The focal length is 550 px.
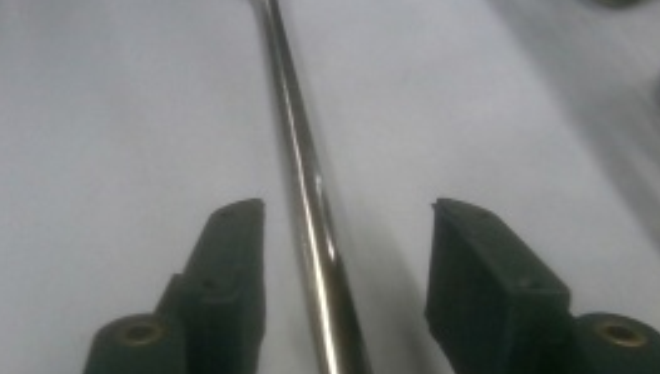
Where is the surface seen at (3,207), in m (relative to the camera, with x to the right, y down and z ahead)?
(-0.083, 0.005, 0.133)

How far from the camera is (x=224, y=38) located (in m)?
0.155

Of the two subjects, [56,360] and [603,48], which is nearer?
[56,360]

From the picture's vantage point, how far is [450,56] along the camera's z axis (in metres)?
0.151

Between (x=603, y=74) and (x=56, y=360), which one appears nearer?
(x=56, y=360)

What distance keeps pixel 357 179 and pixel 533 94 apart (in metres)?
0.052

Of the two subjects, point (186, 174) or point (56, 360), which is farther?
point (186, 174)

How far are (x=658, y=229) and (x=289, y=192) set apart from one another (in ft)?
0.282

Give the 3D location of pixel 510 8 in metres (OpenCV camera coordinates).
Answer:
(0.051, -0.050, 0.158)

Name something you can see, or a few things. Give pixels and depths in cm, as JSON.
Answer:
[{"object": "handle", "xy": [322, 282], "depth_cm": 12.3}]

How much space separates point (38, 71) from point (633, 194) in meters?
0.159

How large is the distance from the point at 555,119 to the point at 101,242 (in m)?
0.117

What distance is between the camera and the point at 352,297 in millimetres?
122

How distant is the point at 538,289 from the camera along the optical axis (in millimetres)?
69

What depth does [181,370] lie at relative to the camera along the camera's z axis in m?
0.059

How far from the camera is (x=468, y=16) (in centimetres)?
15.7

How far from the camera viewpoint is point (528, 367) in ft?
0.230

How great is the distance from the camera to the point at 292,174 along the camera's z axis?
136 mm
